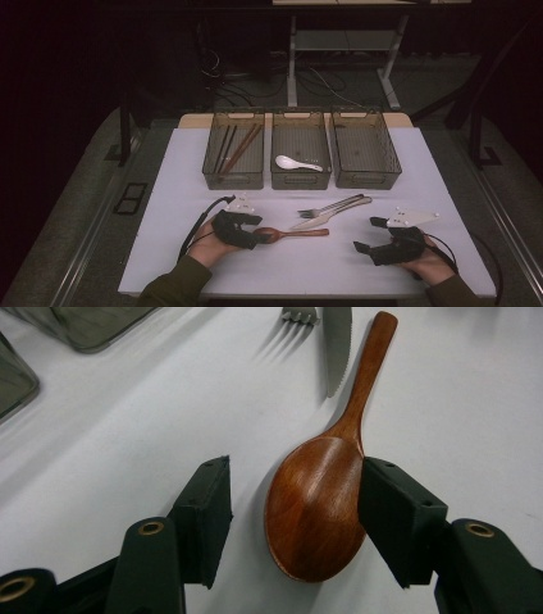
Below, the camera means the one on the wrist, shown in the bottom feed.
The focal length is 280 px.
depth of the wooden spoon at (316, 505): 93 millimeters
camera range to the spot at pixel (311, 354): 168 millimeters
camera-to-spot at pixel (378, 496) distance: 82 millimeters
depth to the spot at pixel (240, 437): 134 millimeters
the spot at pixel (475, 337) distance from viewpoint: 202 millimeters
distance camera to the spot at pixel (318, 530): 91 millimeters
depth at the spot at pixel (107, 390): 136 millimeters
